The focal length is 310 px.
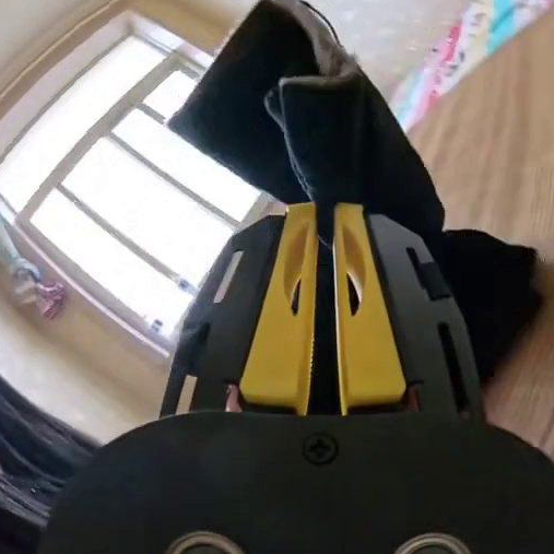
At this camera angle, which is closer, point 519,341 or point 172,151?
point 519,341

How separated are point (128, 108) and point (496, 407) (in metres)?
2.443

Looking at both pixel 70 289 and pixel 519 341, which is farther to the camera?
pixel 70 289

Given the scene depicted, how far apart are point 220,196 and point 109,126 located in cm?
97.6

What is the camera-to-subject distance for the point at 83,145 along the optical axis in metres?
1.775

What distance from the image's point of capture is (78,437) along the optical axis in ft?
3.201

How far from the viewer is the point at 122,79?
6.049ft

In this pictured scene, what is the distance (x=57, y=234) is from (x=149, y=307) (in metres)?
0.780

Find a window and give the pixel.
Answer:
(112, 179)

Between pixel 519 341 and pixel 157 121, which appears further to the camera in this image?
pixel 157 121

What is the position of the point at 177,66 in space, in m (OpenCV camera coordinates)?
(-0.816, -1.552, 1.907)

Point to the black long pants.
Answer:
(308, 126)

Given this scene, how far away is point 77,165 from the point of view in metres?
1.766

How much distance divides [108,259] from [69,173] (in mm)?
681

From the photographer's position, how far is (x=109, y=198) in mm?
1801

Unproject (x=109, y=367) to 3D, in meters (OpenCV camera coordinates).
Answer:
(-0.926, 0.530, 1.568)

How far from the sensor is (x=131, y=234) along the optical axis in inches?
71.13

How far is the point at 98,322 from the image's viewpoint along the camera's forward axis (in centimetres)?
157.2

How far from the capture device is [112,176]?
1814mm
